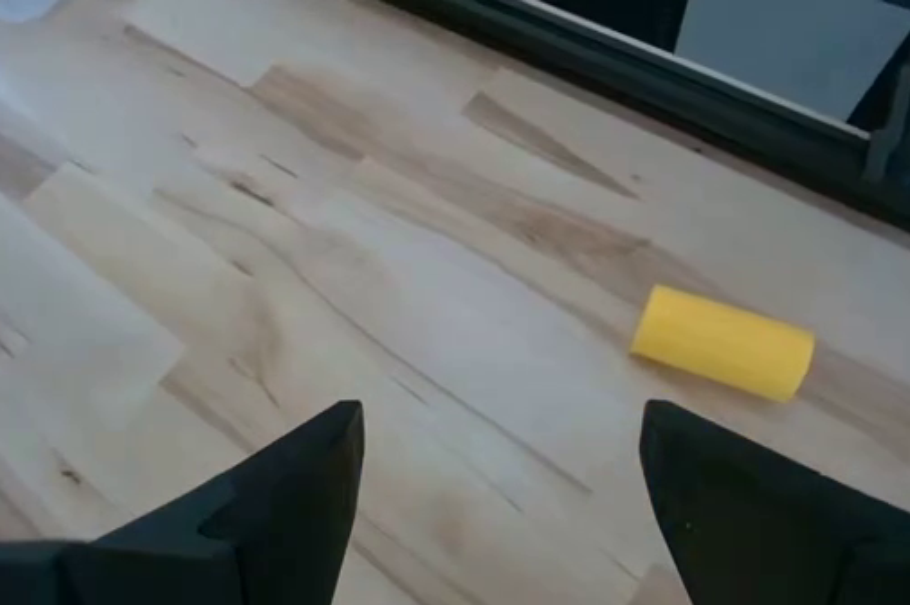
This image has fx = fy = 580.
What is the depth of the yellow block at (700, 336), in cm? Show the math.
Real size ~ 6.5 cm
Opposite edges: (639, 316), (807, 371)
Size in the image = sqrt((807 - 639)**2 + (371 - 316)**2) = 177 px
Depth = focal length * real size / size in the image = 580 * 6.5 / 177 = 21.3 cm
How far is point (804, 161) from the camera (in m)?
0.268
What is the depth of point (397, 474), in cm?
23.8
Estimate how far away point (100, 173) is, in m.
0.324
